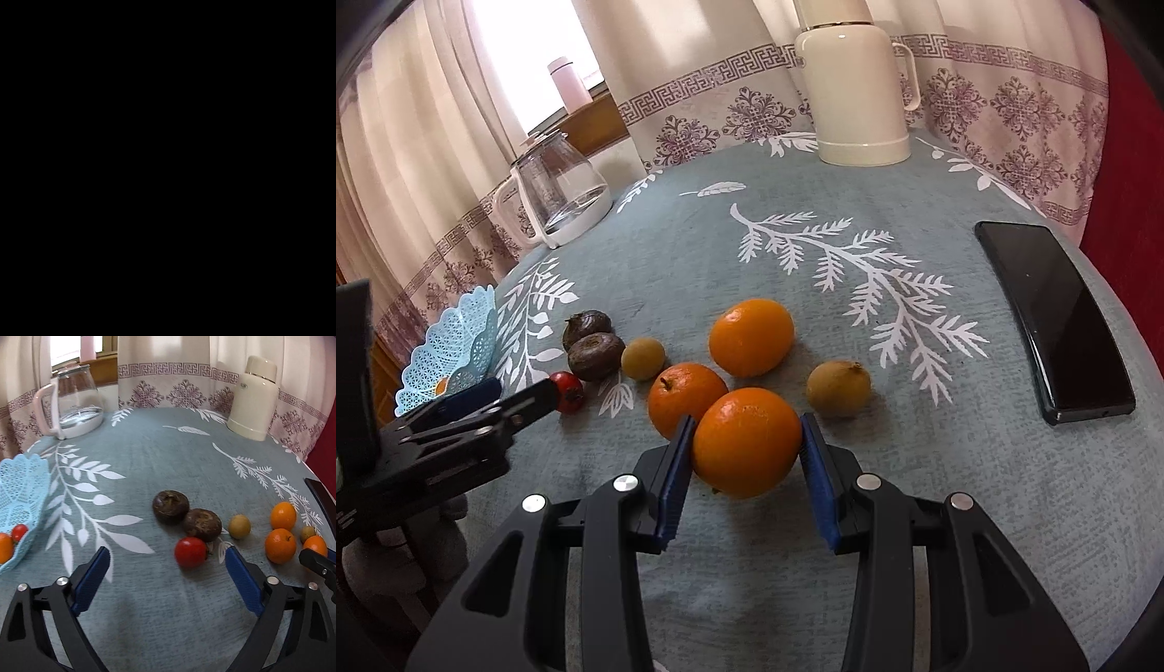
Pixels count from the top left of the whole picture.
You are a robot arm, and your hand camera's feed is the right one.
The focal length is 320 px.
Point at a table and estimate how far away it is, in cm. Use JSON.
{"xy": [974, 457], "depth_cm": 10.3}
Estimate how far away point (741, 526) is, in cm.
11.7
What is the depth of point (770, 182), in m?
0.336
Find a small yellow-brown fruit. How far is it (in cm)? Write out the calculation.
Pixel: (839, 387)
Opposite edges: (839, 359), (839, 417)
Apparent size = 417 − 359 = 58 px
Real size ≈ 2.5 cm
Depth = focal length × real size / apparent size = 320 × 2.5 / 58 = 13.8 cm
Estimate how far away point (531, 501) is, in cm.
6.1
